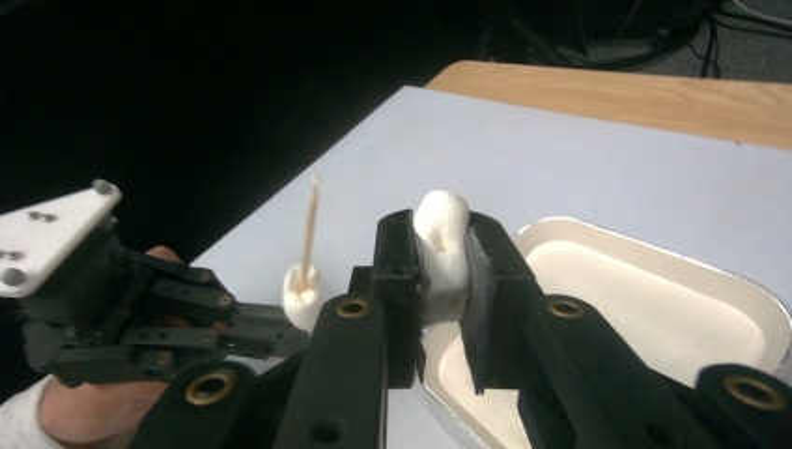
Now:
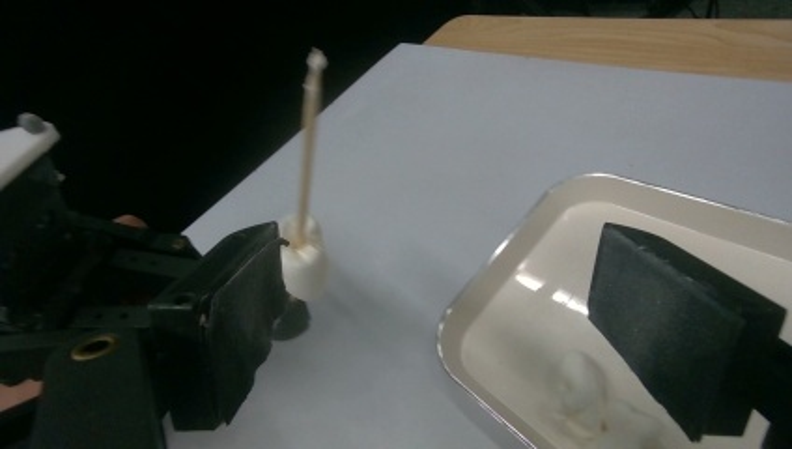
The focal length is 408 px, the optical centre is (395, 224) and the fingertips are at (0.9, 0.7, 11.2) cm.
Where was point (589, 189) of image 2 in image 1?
[554, 230]
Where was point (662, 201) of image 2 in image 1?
[610, 242]
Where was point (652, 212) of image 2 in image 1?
[604, 250]
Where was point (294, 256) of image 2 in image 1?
[298, 298]
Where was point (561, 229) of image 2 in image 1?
[529, 264]
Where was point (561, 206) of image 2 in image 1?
[530, 244]
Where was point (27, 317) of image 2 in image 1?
[90, 335]
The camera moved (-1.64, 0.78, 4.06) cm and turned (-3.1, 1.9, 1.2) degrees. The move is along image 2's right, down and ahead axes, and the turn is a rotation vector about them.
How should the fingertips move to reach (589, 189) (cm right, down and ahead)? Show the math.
Same point in image 1: (554, 230)
Lens distortion: small
Corrected for the turn = (554, 230) rotated by (3.1, -1.9, -1.2) degrees = (539, 205)
Shift in x = 539 - 589 = -50 px
Pixels from centre = 539 - 395 = 144 px
Depth = (focal length * move right - pixels from centre * move ahead) / shift = (408 * (-1.64) - 144 * 4.06) / (-50) = (-669.12 - 584.64) / (-50) = -1253.76 / (-50) = 25.1 cm
Right of the camera = (x - centre x) * depth / focal length = (589 - 395) * 25.1 / 408 = 11.9 cm
Down from the camera = (y - centre y) * depth / focal length = (189 - 224) * 25.1 / 408 = -2.2 cm
Offset = (right, down, depth) - fingertips = (11.9, -2.2, 25.1) - (0.9, 0.7, 11.2) = (11.0, -2.9, 13.9) cm
Between the fingers? no
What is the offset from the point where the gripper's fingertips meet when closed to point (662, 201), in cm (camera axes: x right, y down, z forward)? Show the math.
Same point in image 1: (610, 242)
Lens distortion: small
Corrected for the turn = (610, 242) rotated by (3.1, -1.9, -1.2) degrees = (593, 216)
Shift in x = 593 - 662 = -69 px
Pixels from centre = 593 - 395 = 198 px
Depth = (focal length * move right - pixels from centre * move ahead) / shift = (408 * (-1.64) - 198 * 4.06) / (-69) = (-669.12 - 803.88) / (-69) = -1473 / (-69) = 21.3 cm
Right of the camera ≈ 14.1 cm
Down from the camera ≈ -1.2 cm
Offset = (right, down, depth) - fingertips = (14.1, -1.2, 21.3) - (0.9, 0.7, 11.2) = (13.2, -1.9, 10.1) cm
Between the fingers? no
